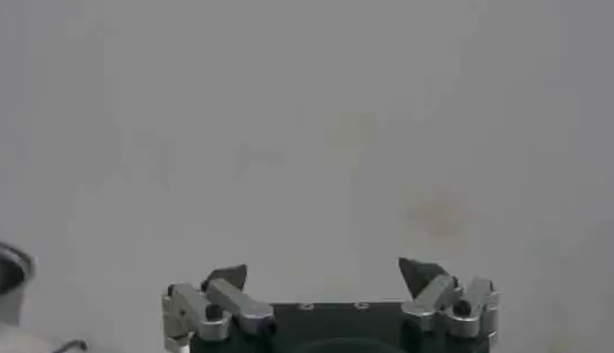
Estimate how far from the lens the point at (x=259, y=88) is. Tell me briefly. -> About 57.5 cm from the camera.
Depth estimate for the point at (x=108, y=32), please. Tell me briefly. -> Looks like 59.7 cm.
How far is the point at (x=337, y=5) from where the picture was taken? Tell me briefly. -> 56.3 cm, roughly.
